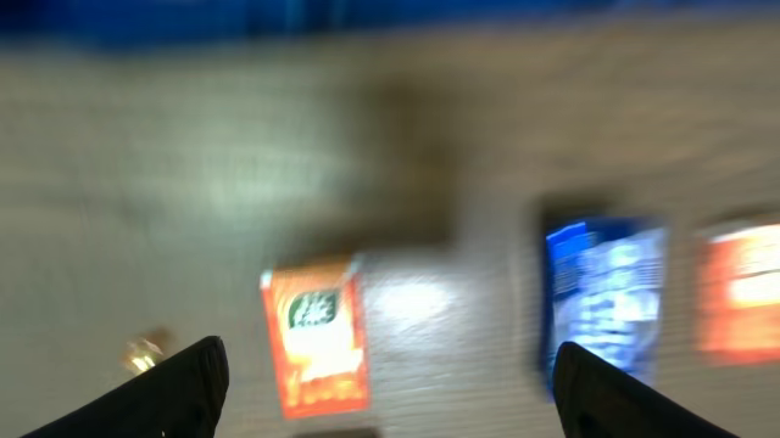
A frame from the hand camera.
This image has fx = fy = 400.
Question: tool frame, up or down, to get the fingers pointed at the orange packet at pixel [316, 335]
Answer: Down

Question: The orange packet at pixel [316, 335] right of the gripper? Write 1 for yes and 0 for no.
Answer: 0

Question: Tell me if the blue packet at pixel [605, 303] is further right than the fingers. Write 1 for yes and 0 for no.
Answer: 1

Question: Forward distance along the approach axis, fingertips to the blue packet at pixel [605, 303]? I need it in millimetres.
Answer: Around 59 millimetres

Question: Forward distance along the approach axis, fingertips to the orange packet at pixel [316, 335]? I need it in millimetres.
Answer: Around 58 millimetres

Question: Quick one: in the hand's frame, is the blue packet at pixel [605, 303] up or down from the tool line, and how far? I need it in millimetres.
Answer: 24 millimetres down

